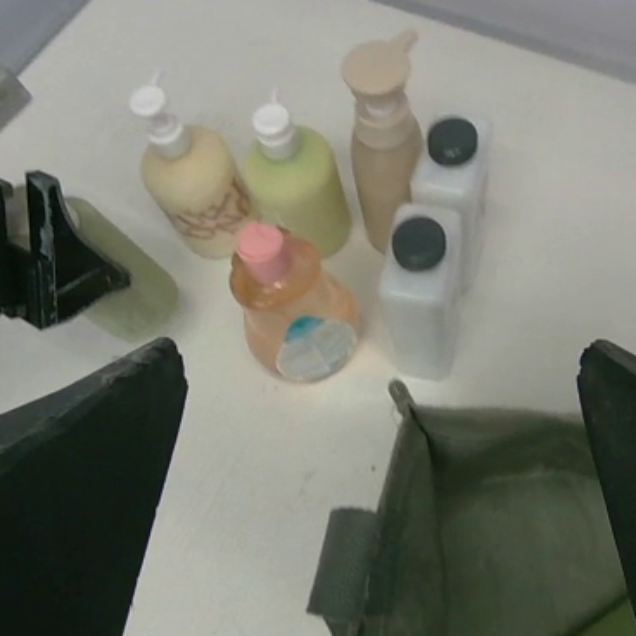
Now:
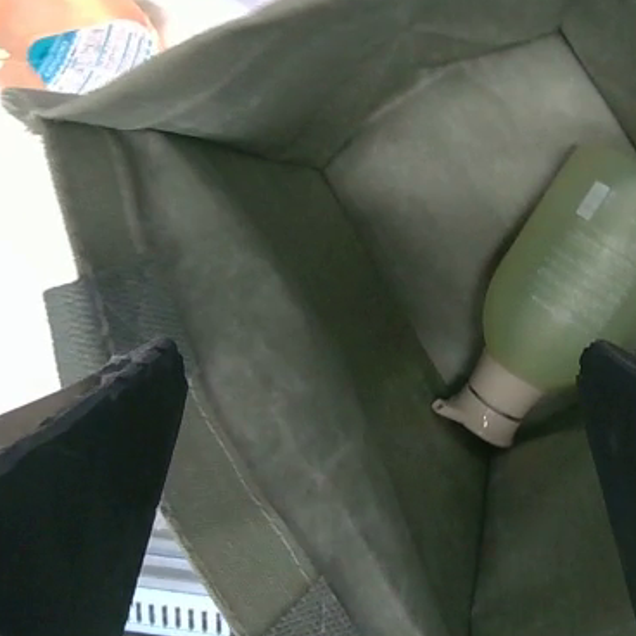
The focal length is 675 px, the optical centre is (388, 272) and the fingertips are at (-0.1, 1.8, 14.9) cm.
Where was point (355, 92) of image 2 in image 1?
[500, 459]
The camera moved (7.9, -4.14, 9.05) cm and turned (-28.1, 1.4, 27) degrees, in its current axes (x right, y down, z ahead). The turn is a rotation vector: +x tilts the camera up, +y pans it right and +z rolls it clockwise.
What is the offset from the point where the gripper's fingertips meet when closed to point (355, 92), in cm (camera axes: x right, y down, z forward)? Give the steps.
Same point in image 1: (500, 459)
Lens distortion: small
With the camera's turn undone = (500, 459) rotated by (28.1, -1.4, -27) degrees = (478, 65)
Parallax in x = 478 - 355 = 123 px
Pixels from centre = 478 - 388 = 90 px
Depth = (focal length · move right - pixels from centre · move ahead) / parallax = (675 · 7.9 - 90 · 9.05) / 123 = (5332.5 - 814.5) / 123 = 4518 / 123 = 36.7 cm
Right of the camera = (x - centre x) · depth / focal length = (355 - 388) · 36.7 / 675 = -1.8 cm
Down from the camera = (y - centre y) · depth / focal length = (92 - 272) · 36.7 / 675 = -9.8 cm
From the fingertips = (right, down, depth) - fingertips = (-1.8, -9.8, 36.7) - (-0.1, 1.8, 14.9) = (-1.7, -11.6, 21.8) cm
Would the fingertips close on that exact spot? no
